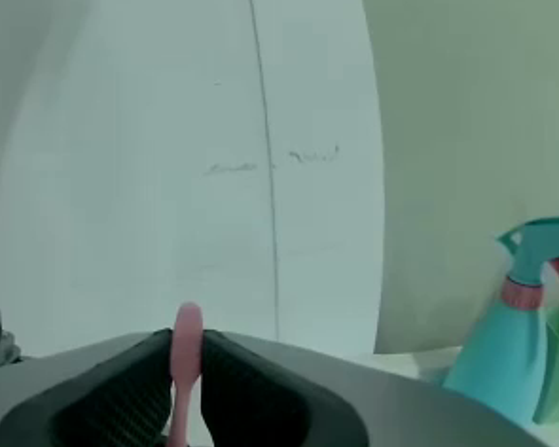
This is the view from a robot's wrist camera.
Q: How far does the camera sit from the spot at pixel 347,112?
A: 0.232 m.
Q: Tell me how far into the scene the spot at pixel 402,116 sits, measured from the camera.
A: 0.311 m.
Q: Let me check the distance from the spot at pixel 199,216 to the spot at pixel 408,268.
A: 0.244 m.
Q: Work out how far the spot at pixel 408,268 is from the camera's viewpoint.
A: 0.339 m.
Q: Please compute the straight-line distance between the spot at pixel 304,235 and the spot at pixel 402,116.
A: 0.181 m.
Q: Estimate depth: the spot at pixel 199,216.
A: 0.260 m.
